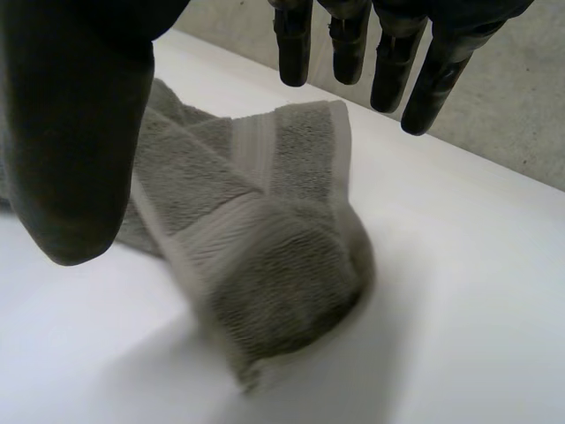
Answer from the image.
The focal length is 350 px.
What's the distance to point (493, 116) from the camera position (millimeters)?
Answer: ~543 mm
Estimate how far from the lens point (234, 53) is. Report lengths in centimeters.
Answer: ~77.3 cm
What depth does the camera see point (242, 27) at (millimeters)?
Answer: ~744 mm
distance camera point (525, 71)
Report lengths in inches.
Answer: ~19.8 in
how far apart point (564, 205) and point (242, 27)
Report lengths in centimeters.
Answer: ~66.7 cm
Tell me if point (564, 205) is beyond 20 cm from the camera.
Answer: yes
